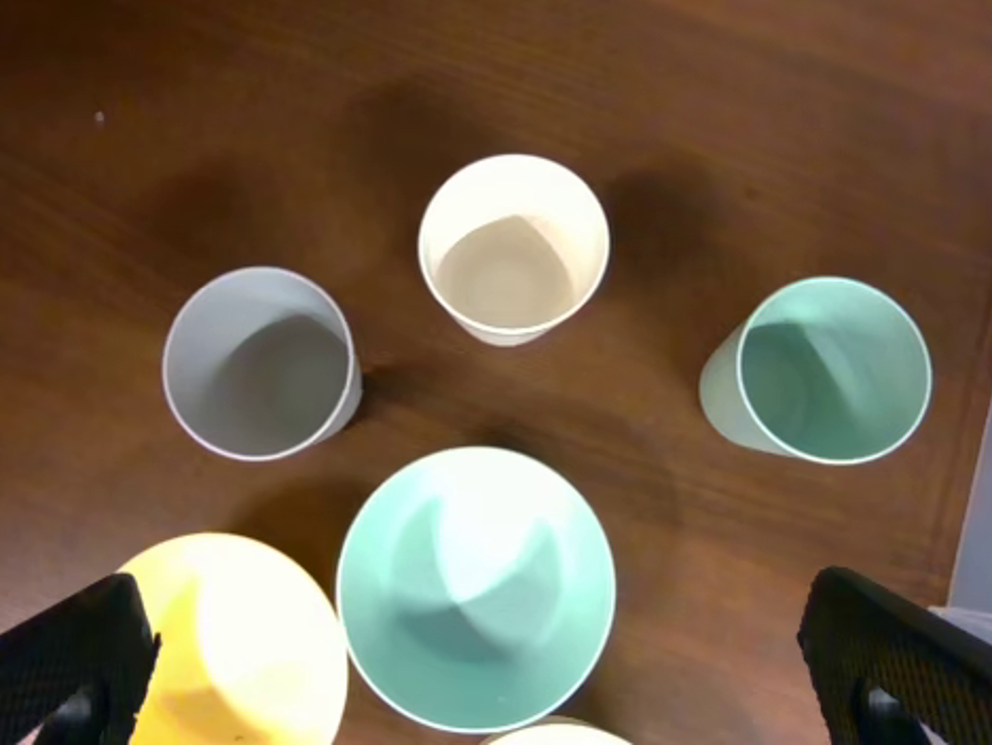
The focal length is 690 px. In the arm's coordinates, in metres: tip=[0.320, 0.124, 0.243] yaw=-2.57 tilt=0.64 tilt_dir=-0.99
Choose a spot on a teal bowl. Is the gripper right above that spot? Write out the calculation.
Teal bowl: pixel (476, 587)
Going straight down, the gripper lands at: (483, 525)
Gap right in the picture ≈ -0.003 m
Gap up in the picture ≈ -0.030 m
Picture right, in the arm's axes = (cos(yaw), sin(yaw)) = (cos(-2.57), sin(-2.57)) = (-0.841, -0.541)
Picture up, in the arm's axes = (-sin(yaw), cos(yaw)) = (0.541, -0.841)
Move = gap right * picture right + gap up * picture up = -0.003 * (-0.841, -0.541) + (-0.030) * (0.541, -0.841) = (-0.014, 0.027) m
Target = tip + move = (0.320, 0.124) + (-0.014, 0.027) = (0.306, 0.151) m
Length of the move = sqrt((-0.014)^2 + 0.027^2) = 0.030 m
Lined up (within 0.02 m)? 0.030 >= 0.02, so no
